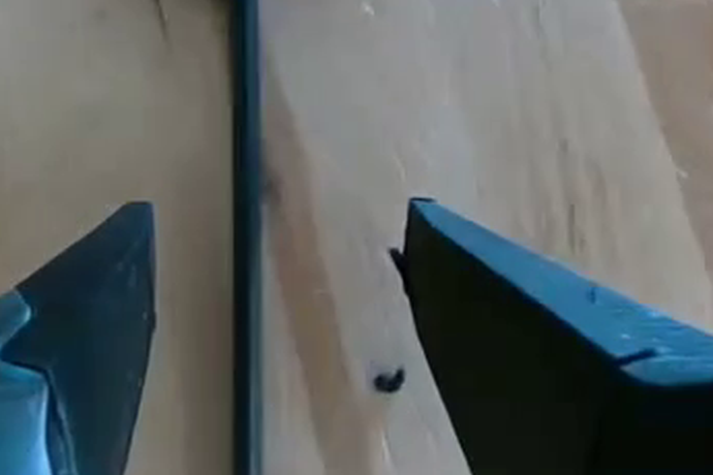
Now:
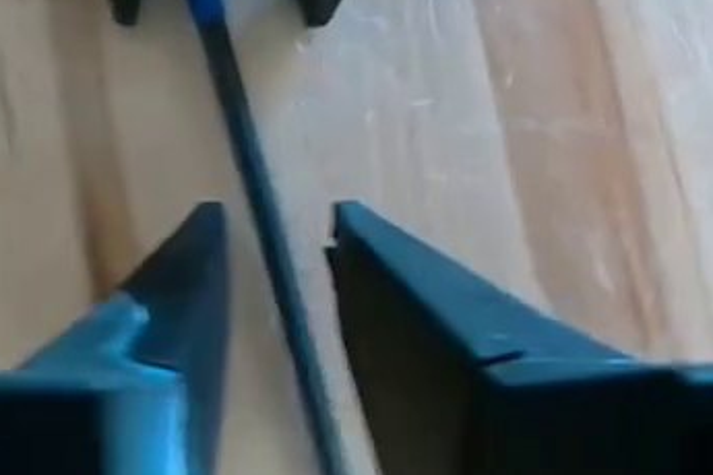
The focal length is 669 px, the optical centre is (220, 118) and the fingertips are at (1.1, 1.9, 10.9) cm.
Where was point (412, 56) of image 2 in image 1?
out of view
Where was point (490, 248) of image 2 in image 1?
[621, 124]
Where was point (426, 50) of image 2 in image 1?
out of view
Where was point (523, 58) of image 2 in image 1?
out of view
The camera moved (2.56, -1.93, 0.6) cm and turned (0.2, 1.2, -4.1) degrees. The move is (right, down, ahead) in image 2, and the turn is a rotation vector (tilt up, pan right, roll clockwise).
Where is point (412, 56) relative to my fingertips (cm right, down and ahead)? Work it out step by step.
Match in image 1: out of view, so can't triangulate
Depth by eye: about 13.6 cm
Right of the camera = (x - centre x) * depth / focal length = (412 - 220) * 13.6 / 669 = 3.9 cm
Down from the camera = (y - centre y) * depth / focal length = (56 - 118) * 13.6 / 669 = -1.3 cm
From the fingertips = (right, down, depth) - fingertips = (3.9, -1.3, 13.6) - (1.1, 1.9, 10.9) = (2.8, -3.2, 2.7) cm
If I closed now, would that point be between the fingertips? no
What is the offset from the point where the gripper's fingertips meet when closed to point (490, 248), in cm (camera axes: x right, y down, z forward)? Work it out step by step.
Match in image 1: (621, 124)
Lens distortion: small
With the camera's turn undone = (621, 124) rotated by (-0.2, -1.2, 4.1) degrees = (601, 154)
Disparity in x = 601 - 490 = 111 px
Pixels from centre = 601 - 220 = 381 px
Depth = (focal length * move right - pixels from centre * move ahead) / disparity = (669 * 2.56 - 381 * 0.6) / 111 = (1712.64 - 228.6) / 111 = 1484.04 / 111 = 13.4 cm
Right of the camera = (x - centre x) * depth / focal length = (490 - 220) * 13.4 / 669 = 5.4 cm
Down from the camera = (y - centre y) * depth / focal length = (248 - 118) * 13.4 / 669 = 2.6 cm
From the fingertips = (right, down, depth) - fingertips = (5.4, 2.6, 13.4) - (1.1, 1.9, 10.9) = (4.3, 0.7, 2.5) cm
If I closed now, would that point be between the fingertips? no
